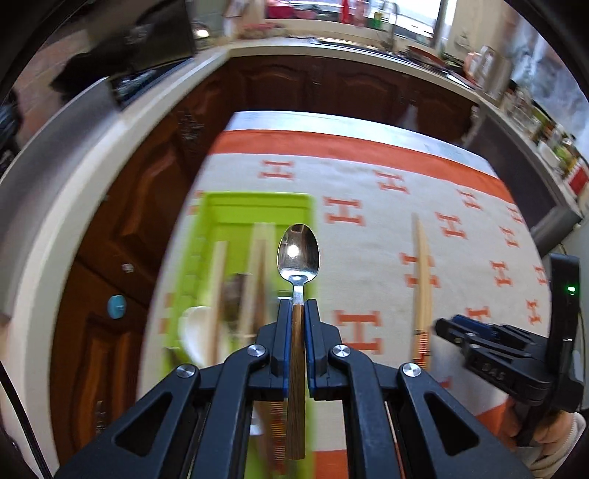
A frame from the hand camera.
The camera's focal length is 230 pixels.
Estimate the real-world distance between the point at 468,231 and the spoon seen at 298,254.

30.9 cm.

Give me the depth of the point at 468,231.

28.1 cm.

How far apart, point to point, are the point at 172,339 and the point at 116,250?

22.2 cm.

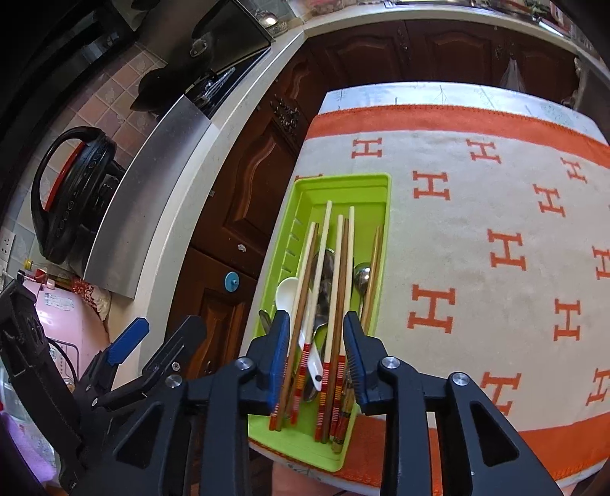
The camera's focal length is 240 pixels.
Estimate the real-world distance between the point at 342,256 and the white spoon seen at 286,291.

7.3 cm.

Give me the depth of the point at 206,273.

36.4 cm.

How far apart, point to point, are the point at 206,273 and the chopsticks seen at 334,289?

24.4 cm.

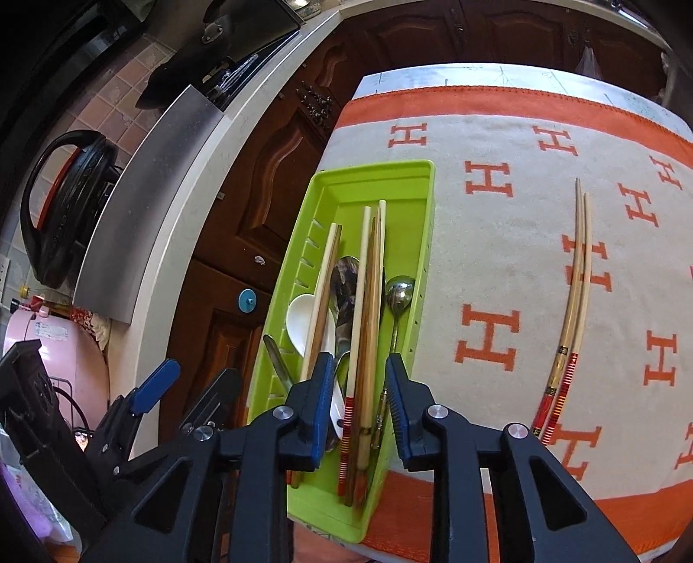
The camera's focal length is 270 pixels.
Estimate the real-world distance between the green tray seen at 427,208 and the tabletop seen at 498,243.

7.2 cm.

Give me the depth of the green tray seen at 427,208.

18.1 cm.

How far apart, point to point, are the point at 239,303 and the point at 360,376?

26.3 cm.

